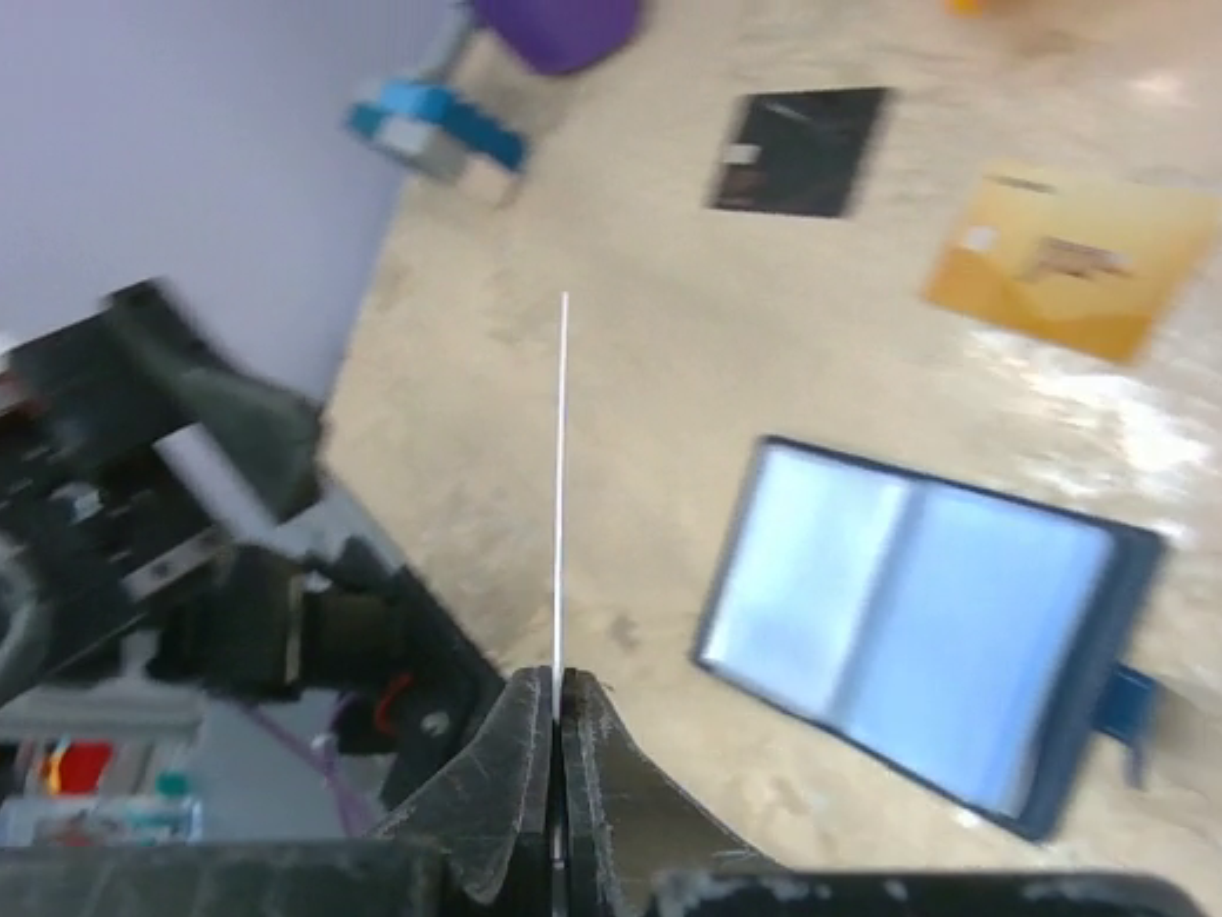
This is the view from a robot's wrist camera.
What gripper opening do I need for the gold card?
5.3 centimeters

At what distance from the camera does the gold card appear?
30.4 centimeters

